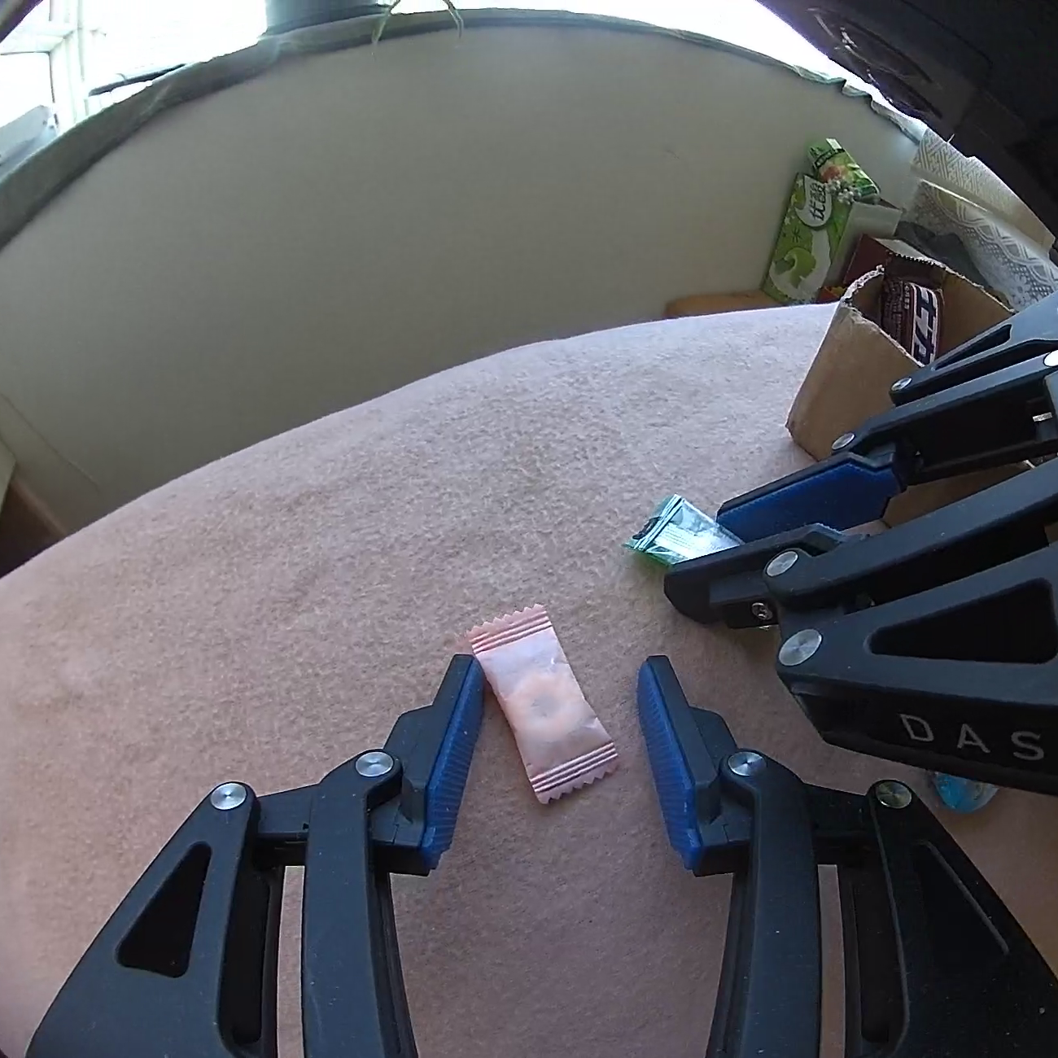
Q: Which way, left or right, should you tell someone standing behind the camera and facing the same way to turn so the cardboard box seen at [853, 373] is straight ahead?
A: Right
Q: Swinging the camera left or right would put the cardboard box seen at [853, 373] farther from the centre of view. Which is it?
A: Left
